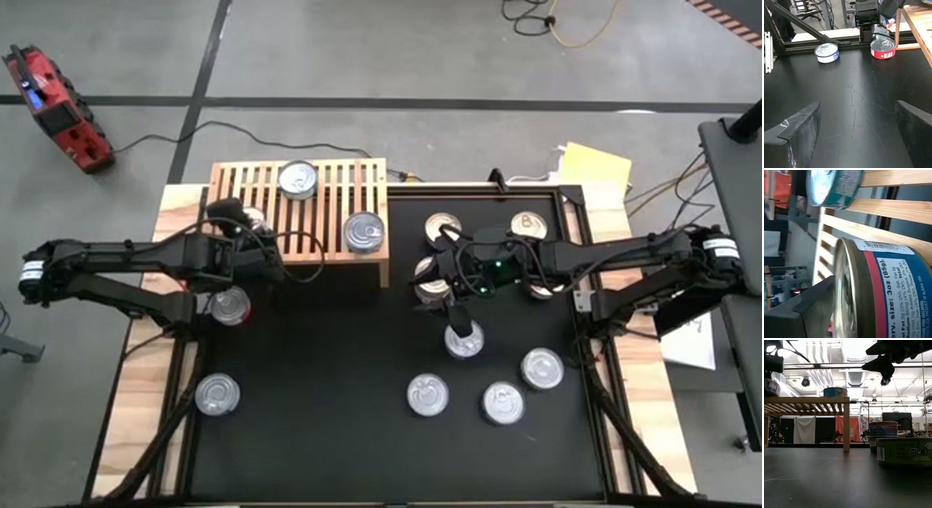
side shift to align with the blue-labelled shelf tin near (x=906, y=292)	1.0 centimeters right
